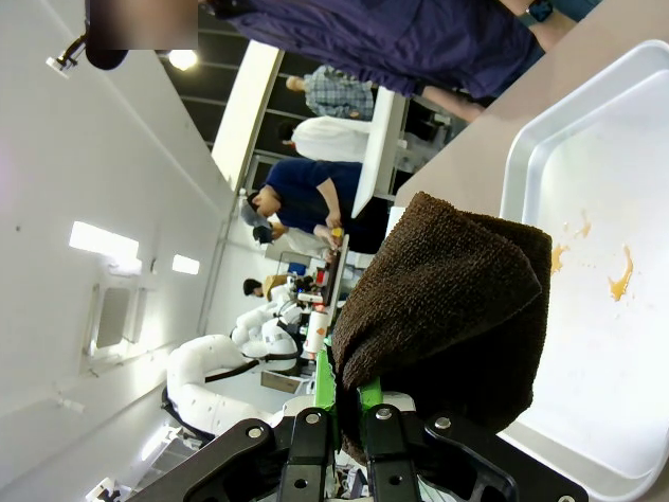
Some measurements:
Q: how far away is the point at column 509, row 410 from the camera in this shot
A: 0.13 m
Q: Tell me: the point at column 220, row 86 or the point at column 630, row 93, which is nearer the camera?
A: The point at column 630, row 93
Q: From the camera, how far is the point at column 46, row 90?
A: 1.49 m
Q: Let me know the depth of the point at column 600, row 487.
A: 0.19 m
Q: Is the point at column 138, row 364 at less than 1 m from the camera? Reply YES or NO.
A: NO
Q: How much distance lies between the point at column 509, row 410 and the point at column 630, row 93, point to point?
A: 0.32 m
